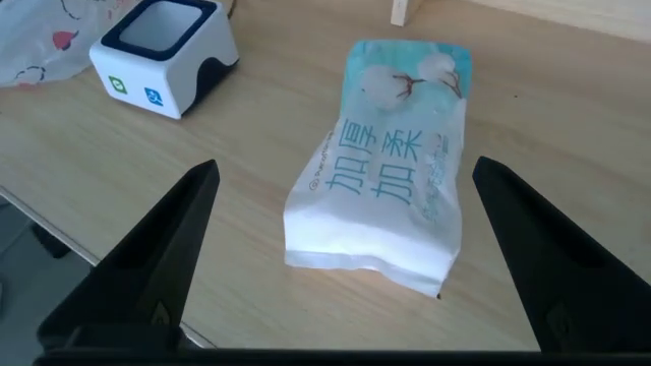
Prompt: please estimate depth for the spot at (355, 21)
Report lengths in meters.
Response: 0.384 meters

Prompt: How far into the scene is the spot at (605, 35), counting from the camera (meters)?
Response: 0.333 meters

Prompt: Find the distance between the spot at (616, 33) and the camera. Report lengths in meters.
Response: 0.330 meters

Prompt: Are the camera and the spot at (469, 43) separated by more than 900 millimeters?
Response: No

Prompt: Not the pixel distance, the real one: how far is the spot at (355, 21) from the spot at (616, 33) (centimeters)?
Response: 26.3 centimeters

